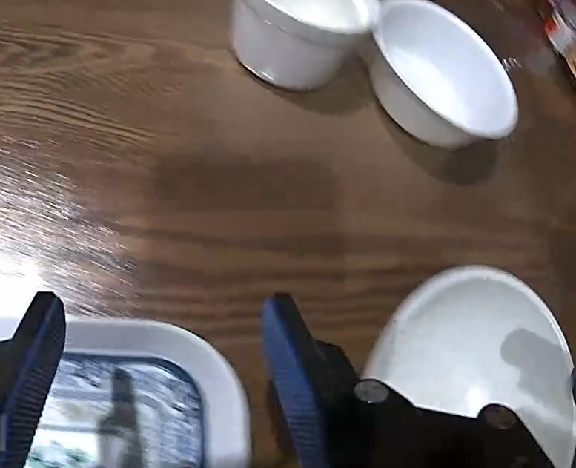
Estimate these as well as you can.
Estimate the distance that separates the surface at <48, 324> and the surface at <288, 41>. Reply in plain English. -> I get 19.2 cm.
Estimate the distance that separates the surface at <224, 437> and the surface at <182, 245>. Reply in plain English. -> I get 9.2 cm.
Estimate the distance that separates the surface at <519, 377> and the surface at <209, 15>. Reply in plain English. -> I get 29.2 cm.
Depth-wise, the surface at <519, 377> or the surface at <384, 146>: which comes first? Reply in plain English. -> the surface at <519, 377>
I want the one farther from the camera, the surface at <182, 245> or the surface at <209, 15>. Reply in plain English. -> The surface at <209, 15>.
Which has the larger distance to the camera, the surface at <48, 324> or the surface at <224, 437>? Reply in plain English. -> The surface at <224, 437>.
